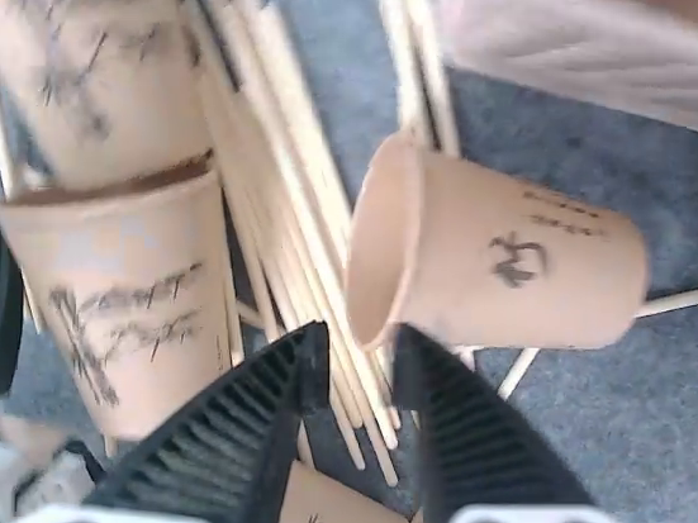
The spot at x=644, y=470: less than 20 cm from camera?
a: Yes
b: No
b

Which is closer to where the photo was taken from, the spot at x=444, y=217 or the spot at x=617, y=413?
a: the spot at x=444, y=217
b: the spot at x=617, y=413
a

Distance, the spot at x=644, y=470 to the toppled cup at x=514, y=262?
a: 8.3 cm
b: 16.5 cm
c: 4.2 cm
b

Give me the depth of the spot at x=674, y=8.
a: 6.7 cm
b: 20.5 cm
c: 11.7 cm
b

